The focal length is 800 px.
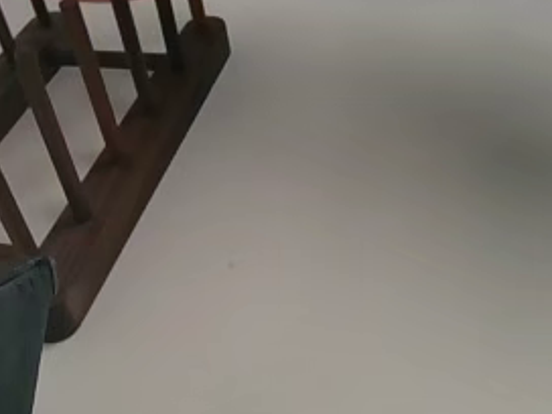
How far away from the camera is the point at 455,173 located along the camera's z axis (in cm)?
32.8

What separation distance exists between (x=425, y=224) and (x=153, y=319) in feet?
0.358

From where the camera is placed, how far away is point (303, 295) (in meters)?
0.290

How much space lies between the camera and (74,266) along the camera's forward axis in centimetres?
28.9

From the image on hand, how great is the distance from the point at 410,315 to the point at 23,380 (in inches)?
7.96

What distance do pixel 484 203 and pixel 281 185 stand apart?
0.082 metres

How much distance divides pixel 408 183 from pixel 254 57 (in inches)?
4.90

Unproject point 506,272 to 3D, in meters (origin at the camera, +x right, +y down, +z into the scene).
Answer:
(0.082, 0.024, 0.287)

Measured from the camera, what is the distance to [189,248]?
0.315 metres

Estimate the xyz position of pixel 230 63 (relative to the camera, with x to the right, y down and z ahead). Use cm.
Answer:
(-2.3, -7.3, 41.0)

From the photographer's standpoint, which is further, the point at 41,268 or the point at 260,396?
the point at 260,396

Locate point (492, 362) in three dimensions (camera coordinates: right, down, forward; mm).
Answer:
(70, 50, 259)

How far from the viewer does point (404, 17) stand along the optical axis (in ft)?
1.383

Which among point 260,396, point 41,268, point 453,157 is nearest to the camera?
point 41,268

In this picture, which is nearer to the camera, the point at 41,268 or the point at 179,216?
the point at 41,268

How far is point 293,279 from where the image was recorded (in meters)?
0.297

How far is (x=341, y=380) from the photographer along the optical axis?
26.1 centimetres

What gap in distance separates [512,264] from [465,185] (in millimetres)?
45

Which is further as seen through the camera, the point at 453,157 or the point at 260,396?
the point at 453,157

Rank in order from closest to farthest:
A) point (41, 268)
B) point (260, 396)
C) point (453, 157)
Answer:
1. point (41, 268)
2. point (260, 396)
3. point (453, 157)

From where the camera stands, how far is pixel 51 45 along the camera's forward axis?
42.5 centimetres

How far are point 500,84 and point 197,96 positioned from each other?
139mm

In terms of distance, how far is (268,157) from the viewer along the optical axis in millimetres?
351
